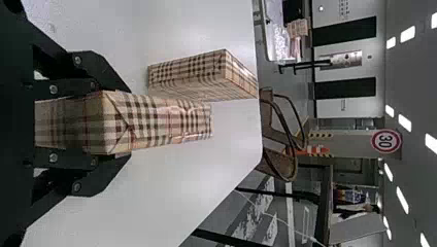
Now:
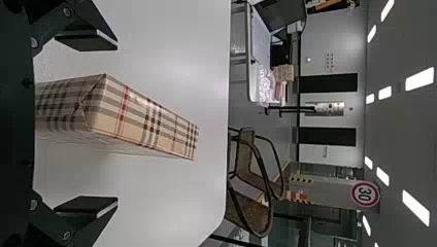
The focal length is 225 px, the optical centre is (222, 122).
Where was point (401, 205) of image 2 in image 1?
[424, 148]
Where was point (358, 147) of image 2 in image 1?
[378, 96]
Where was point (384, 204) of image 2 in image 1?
[406, 149]
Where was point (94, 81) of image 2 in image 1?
[220, 53]
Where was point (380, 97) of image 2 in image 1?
[402, 39]
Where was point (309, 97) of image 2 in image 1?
[324, 50]
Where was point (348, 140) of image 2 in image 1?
[368, 90]
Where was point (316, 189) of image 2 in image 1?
[337, 142]
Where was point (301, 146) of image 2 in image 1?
[318, 102]
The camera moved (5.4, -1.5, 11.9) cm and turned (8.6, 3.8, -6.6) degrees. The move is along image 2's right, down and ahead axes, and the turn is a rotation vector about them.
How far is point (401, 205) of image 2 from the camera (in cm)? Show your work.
Same point in image 1: (424, 148)
Lens distortion: small
With the camera's turn undone = (424, 148) rotated by (-8.6, -3.8, 6.6) degrees = (399, 203)
Shift in x = 399 - 401 = -2 px, too small to triangulate
Depth ≈ 483.9 cm
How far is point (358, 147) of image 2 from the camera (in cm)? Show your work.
Same point in image 1: (378, 96)
Lens distortion: small
With the camera's turn undone = (378, 96) rotated by (-8.6, -3.8, 6.6) degrees = (357, 147)
Shift in x = 357 - 358 = -1 px, too small to triangulate
Depth ≈ 871.9 cm
